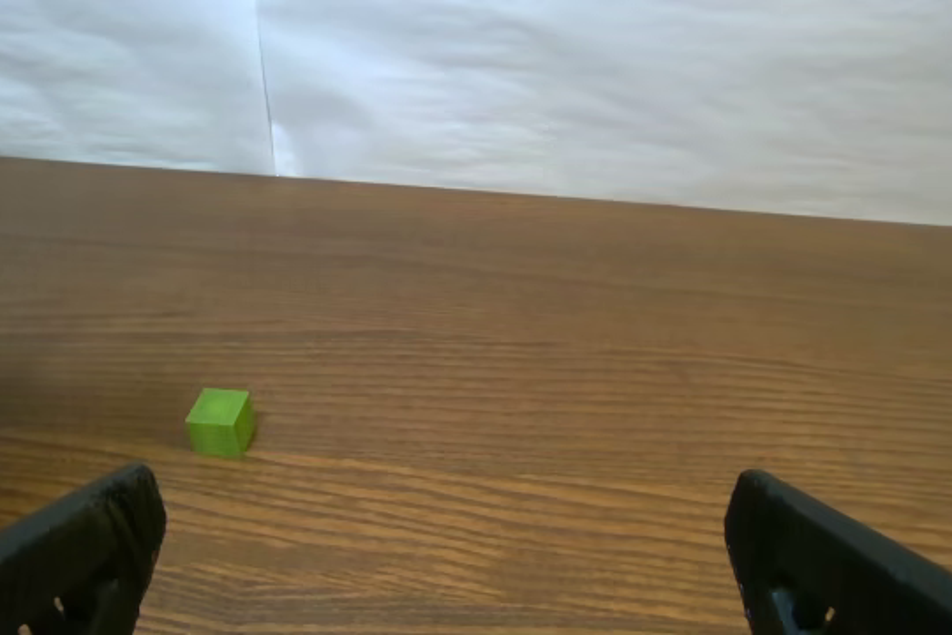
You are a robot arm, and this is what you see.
Query: The gripper tips — how far from the green cube located at (219, 424)?
(A) 40.1cm
(B) 14.8cm
(C) 66.0cm
(D) 24.3cm
Result: (D) 24.3cm
